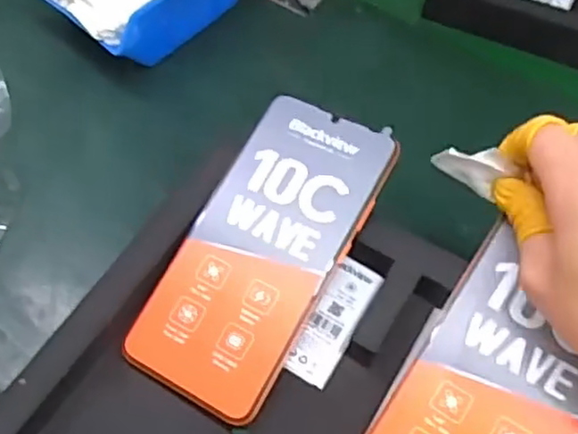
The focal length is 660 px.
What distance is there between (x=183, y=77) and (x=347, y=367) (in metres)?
0.257

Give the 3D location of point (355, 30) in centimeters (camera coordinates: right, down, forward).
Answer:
(4.8, -13.9, 50.0)

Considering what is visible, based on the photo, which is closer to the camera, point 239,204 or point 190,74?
point 239,204

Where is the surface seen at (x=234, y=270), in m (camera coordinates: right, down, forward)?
(-0.029, 0.028, 0.338)

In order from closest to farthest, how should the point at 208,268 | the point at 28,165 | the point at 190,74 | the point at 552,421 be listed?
the point at 552,421, the point at 208,268, the point at 28,165, the point at 190,74

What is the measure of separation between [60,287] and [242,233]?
0.151 meters

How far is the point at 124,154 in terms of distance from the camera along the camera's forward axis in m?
0.456

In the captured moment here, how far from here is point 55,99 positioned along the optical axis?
450 millimetres

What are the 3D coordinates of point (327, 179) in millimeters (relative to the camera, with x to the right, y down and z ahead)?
(20, -19, 352)

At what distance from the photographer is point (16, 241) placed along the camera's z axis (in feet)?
1.343

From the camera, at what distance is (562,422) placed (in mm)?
306

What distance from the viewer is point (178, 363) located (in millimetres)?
322

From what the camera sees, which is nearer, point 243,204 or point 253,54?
point 243,204

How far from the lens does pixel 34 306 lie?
40.8 cm

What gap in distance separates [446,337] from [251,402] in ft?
0.325

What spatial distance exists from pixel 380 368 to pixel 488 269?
73 mm

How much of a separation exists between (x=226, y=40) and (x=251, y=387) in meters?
0.288

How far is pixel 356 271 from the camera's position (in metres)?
0.366

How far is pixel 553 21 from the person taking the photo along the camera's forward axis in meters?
0.506

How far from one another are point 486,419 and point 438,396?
0.88 inches

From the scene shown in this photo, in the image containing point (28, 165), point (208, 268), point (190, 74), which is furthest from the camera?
point (190, 74)

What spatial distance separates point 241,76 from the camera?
1.603ft

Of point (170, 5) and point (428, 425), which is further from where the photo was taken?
point (170, 5)
